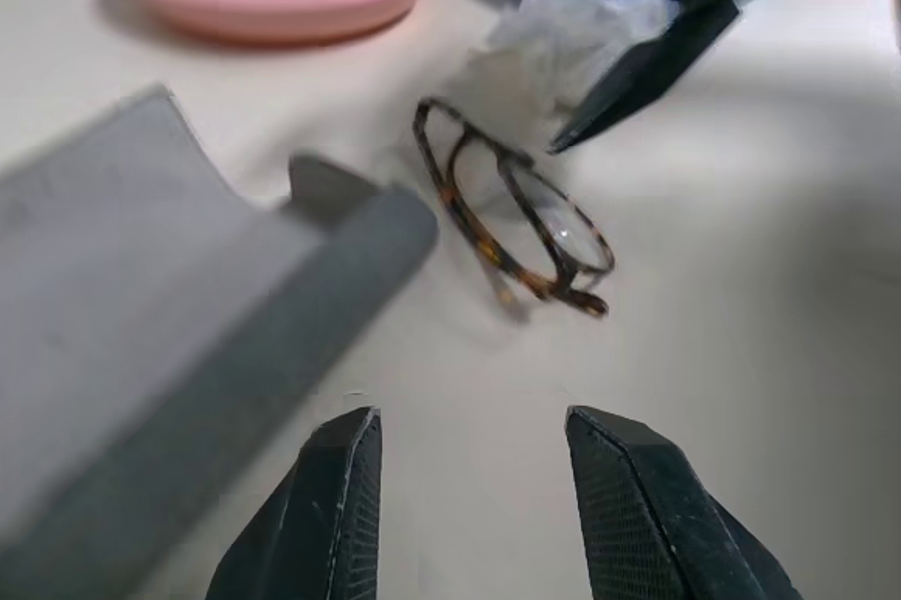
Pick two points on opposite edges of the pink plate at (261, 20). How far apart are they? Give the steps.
Real size ≈ 12.0 cm
Edge pixels: (168, 20), (393, 20)
Size in the image = 393 - 168 = 225 px
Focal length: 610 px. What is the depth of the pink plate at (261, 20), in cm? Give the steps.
Depth = focal length * real size / size in the image = 610 * 12.0 / 225 = 32.5 cm
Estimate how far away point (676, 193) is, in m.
0.230
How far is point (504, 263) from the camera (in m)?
0.201
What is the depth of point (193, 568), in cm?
13.4
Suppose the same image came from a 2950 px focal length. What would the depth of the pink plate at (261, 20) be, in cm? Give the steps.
Depth = focal length * real size / size in the image = 2950 * 12.0 / 225 = 157.3 cm
